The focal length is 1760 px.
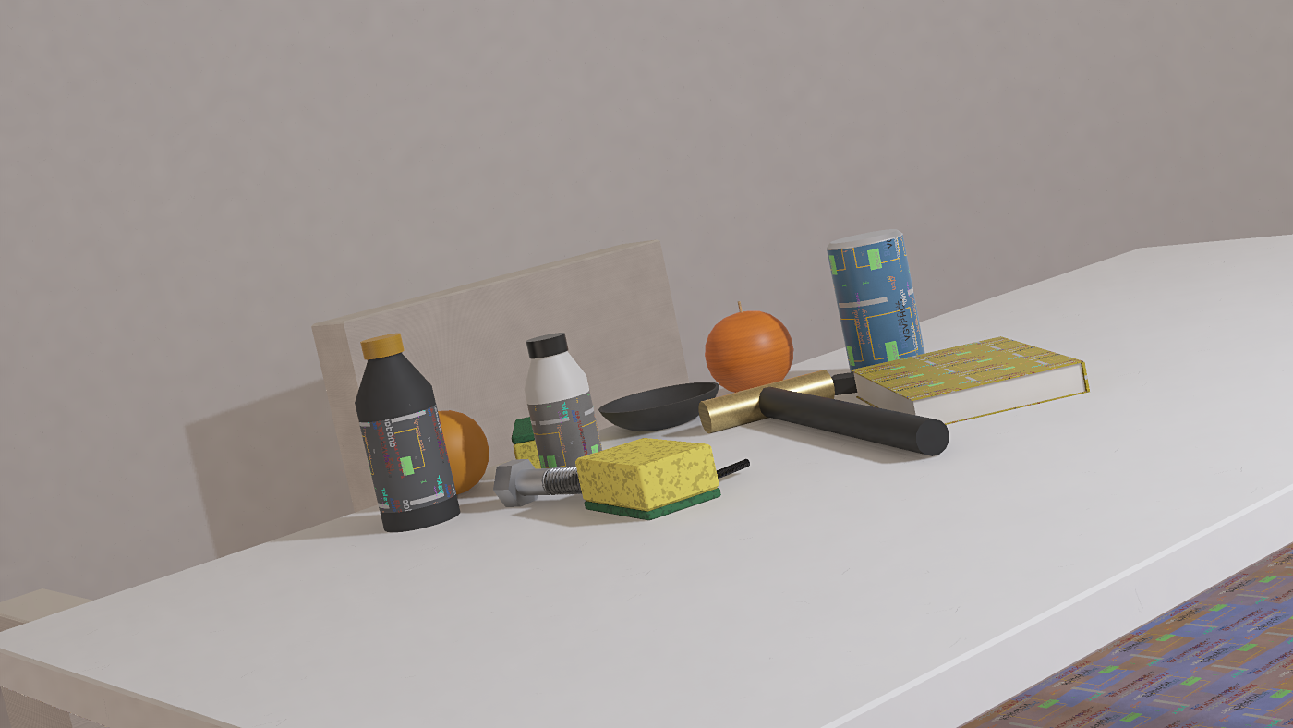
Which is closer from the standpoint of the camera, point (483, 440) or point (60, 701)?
point (60, 701)

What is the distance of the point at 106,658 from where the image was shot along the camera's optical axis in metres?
1.08

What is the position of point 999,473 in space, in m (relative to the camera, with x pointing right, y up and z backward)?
(0.217, -0.067, -1.078)

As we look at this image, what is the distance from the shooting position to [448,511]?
1289 millimetres

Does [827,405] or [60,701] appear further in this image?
[827,405]

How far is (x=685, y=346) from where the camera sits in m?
4.27

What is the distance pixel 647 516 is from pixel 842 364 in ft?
1.72

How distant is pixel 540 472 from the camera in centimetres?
126.8

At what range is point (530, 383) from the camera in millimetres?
1304

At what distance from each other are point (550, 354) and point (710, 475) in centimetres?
19.0

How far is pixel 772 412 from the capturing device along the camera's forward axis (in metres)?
1.39

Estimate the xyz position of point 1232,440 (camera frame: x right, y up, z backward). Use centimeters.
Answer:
(34.7, -4.5, -103.9)

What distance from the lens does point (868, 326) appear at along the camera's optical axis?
4.872 ft

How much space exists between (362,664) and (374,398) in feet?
1.16

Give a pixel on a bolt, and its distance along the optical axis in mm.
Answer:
[532,482], 1269 mm

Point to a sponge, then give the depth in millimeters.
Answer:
(648,478), 1147 millimeters

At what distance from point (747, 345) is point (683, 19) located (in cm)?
280.0

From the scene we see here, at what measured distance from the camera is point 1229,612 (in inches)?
123.39

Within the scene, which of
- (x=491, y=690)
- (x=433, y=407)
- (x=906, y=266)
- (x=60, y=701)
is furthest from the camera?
(x=906, y=266)
